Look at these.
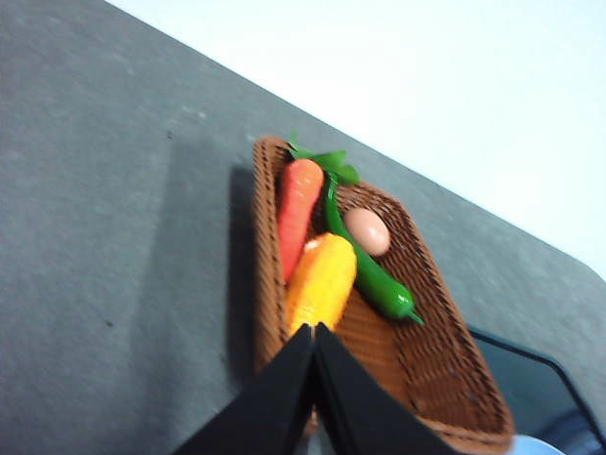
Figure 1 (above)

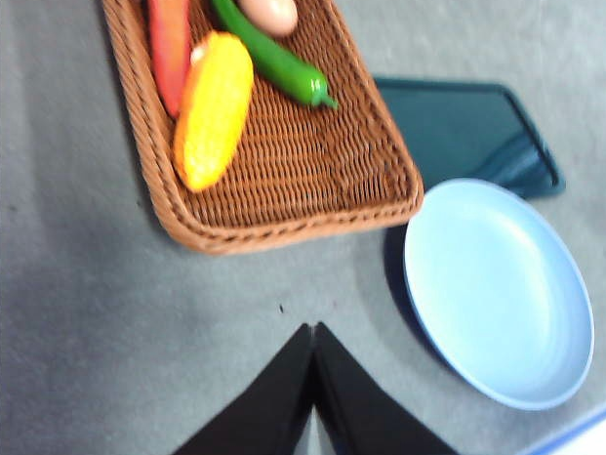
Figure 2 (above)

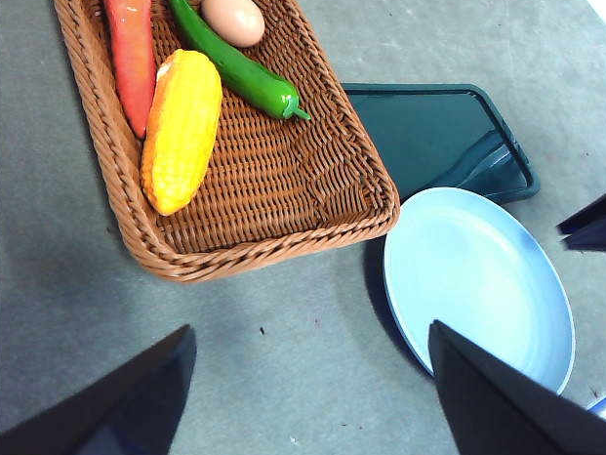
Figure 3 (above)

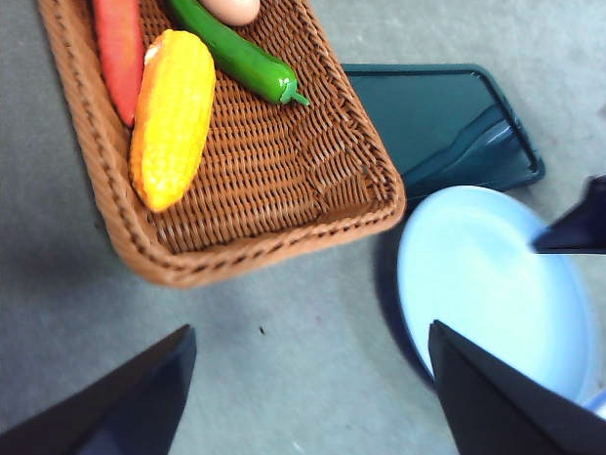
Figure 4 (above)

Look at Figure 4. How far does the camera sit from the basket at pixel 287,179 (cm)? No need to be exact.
roughly 35 centimetres

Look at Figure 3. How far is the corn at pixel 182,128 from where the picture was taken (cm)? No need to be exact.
roughly 30 centimetres

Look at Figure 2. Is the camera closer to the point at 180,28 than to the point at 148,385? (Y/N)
N

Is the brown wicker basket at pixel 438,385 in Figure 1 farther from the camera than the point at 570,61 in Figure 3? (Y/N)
N

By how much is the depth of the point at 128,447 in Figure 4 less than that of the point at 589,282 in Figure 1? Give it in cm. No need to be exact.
92 centimetres

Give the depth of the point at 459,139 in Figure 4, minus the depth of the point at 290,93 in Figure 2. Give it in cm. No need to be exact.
9 centimetres

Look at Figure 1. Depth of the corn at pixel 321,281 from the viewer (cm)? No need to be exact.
roughly 32 centimetres

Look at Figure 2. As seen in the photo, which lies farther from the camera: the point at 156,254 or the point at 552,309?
the point at 552,309

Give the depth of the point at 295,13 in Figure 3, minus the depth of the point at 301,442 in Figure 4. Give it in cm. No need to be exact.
12 centimetres

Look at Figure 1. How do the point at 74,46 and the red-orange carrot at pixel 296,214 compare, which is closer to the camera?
the red-orange carrot at pixel 296,214

